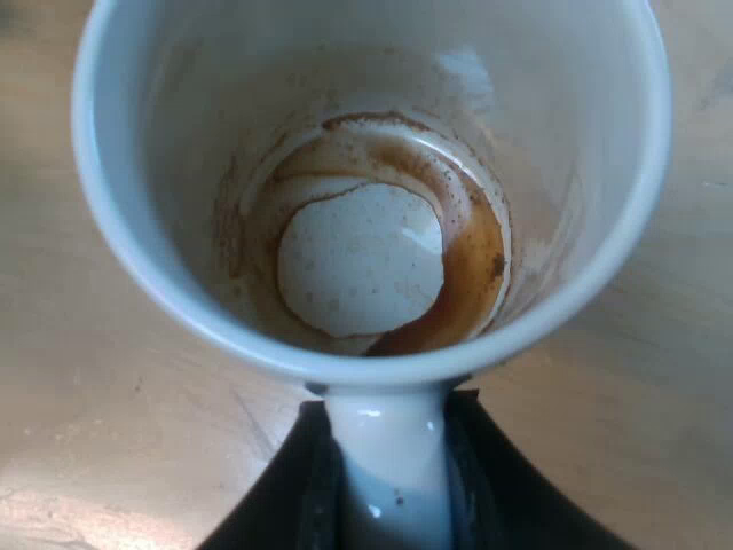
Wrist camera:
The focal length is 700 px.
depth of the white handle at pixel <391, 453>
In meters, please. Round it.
About 0.10 m
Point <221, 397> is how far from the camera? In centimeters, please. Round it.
About 36 cm
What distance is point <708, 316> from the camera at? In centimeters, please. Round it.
About 36 cm
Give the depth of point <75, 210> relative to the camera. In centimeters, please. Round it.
About 39 cm
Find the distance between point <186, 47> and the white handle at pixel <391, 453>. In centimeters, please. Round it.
About 7 cm
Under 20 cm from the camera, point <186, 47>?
Yes
